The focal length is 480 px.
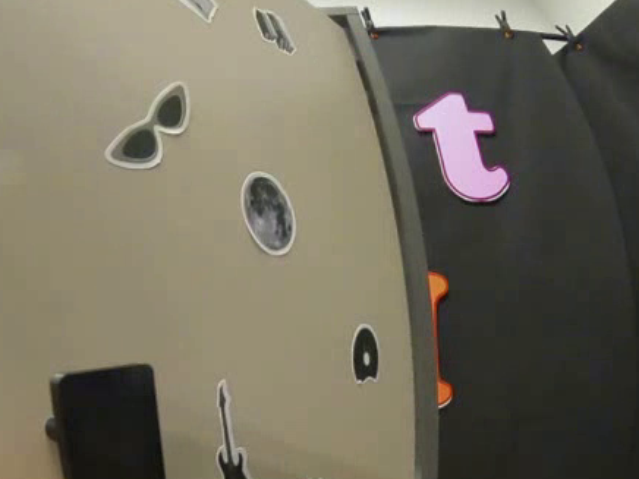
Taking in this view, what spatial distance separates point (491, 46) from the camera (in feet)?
3.351

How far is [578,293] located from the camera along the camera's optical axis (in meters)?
0.875

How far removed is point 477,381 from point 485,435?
0.126 m

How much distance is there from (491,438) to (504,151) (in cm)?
65.3

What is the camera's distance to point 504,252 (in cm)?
90.8

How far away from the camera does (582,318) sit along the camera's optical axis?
0.863m

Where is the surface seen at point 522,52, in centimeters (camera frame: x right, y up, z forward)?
(51.7, 53.5, 101.3)

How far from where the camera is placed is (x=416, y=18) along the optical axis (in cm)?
117.9

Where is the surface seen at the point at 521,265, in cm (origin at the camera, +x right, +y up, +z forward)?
(40.4, -4.2, 89.9)

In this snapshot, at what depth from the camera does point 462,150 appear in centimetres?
95.5

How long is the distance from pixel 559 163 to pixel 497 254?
28.4 centimetres

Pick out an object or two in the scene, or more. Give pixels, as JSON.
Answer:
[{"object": "guitar", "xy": [230, 454]}, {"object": "moon", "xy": [267, 211]}]

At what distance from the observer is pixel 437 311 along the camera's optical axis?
35.17 inches

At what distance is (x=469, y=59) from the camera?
101.2 centimetres

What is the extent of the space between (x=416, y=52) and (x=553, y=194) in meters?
0.458
